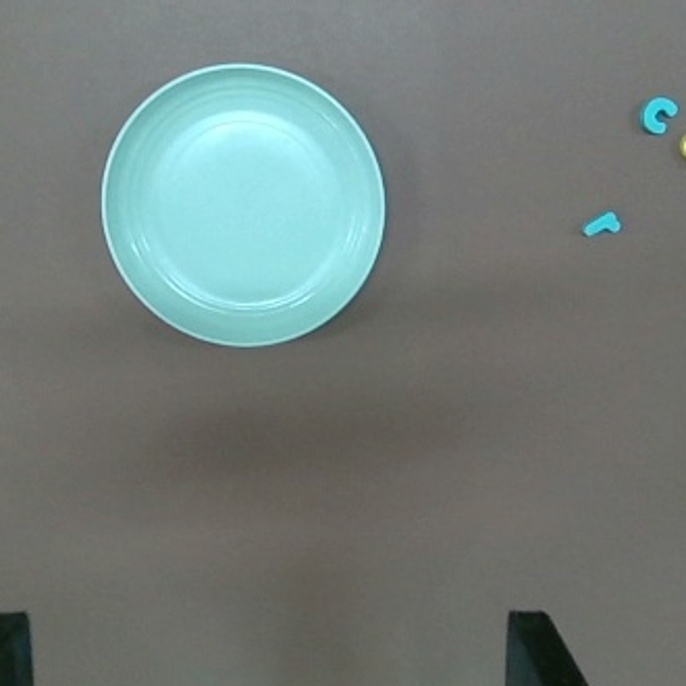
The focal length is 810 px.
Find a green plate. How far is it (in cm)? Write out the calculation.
Position in the image: (244, 192)
Edges: (102, 205), (383, 205)
Size in the image = 383 - 102 = 281 px
Actual size ≈ 19.7 cm
Distance = focal length * actual size / size in the image = 810 * 19.7 / 281 = 56.8 cm
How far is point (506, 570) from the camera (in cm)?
67.2
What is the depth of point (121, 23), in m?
0.557
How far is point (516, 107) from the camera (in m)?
0.578
